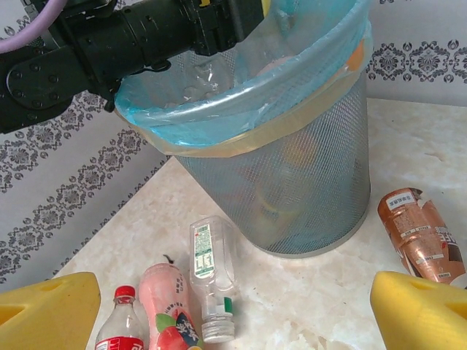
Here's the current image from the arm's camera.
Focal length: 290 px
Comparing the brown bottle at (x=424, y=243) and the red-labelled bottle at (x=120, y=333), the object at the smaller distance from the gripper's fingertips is the brown bottle.
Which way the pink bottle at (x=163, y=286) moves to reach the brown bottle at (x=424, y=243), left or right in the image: right.
